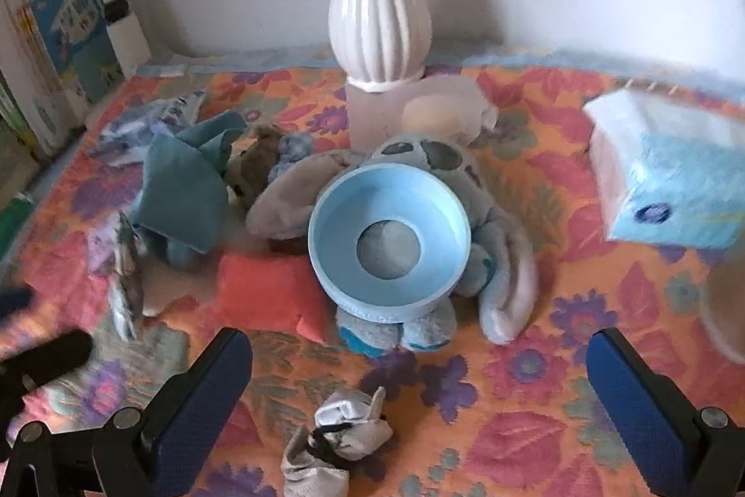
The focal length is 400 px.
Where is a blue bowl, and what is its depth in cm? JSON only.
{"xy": [373, 194], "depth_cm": 17.9}
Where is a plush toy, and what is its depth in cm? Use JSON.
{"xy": [500, 273], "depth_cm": 19.4}
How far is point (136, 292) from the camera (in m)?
0.160
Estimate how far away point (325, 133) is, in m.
0.314
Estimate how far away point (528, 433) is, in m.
0.156
